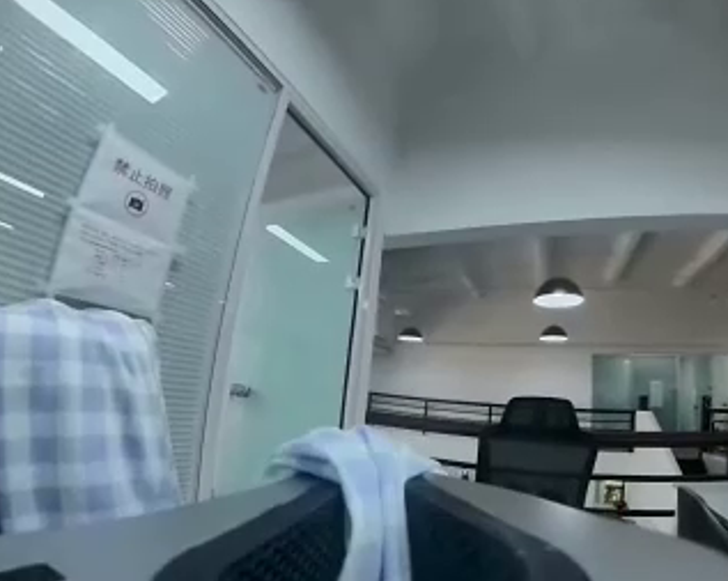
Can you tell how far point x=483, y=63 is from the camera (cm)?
237.0 centimeters
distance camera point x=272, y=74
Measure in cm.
134.5 centimeters
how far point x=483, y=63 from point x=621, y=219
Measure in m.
1.663 meters
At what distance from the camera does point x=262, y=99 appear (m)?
1.340 meters
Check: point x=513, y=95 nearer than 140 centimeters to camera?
no
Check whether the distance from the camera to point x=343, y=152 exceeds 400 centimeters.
no
